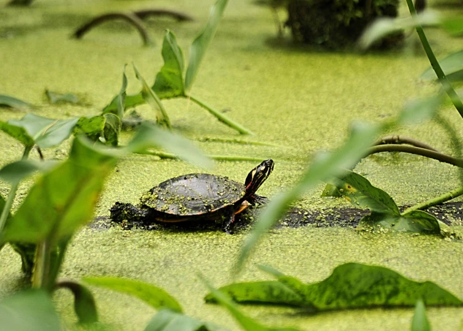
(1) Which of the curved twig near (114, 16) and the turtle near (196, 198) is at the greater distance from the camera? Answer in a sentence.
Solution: I think the curved twig.
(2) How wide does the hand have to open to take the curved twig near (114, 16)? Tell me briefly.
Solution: Best guess: 13 mm.
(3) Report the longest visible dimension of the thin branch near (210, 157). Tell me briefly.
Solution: Somewhere around 191 mm.
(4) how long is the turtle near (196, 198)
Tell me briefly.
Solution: Around 211 mm long.
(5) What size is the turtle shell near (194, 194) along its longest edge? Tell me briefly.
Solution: close to 131 mm
